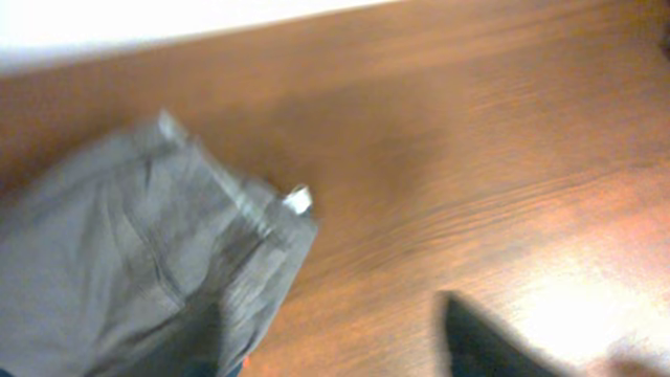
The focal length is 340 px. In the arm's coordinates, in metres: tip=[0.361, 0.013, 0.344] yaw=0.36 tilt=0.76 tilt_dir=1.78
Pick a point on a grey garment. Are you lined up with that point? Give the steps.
Grey garment: at (154, 245)
Going straight down, the gripper lands at: (296, 296)
Offset right in the picture ≈ -0.143 m
Offset up in the picture ≈ 0.048 m
Picture right, in the arm's axes = (cos(yaw), sin(yaw)) = (cos(0.36), sin(0.36)) = (0.936, 0.352)
Picture up, in the arm's axes = (-sin(yaw), cos(yaw)) = (-0.352, 0.936)
Move = offset right × picture right + offset up × picture up = -0.143 × (0.936, 0.352) + 0.048 × (-0.352, 0.936) = (-0.151, -0.005) m
Target = tip + move = (0.361, 0.013) + (-0.151, -0.005) = (0.210, 0.008) m
Distance to move = √((-0.151)² + (-0.005)²) = 0.151 m
Lined up (within 0.02 m)? 0.151 ≥ 0.02, so no
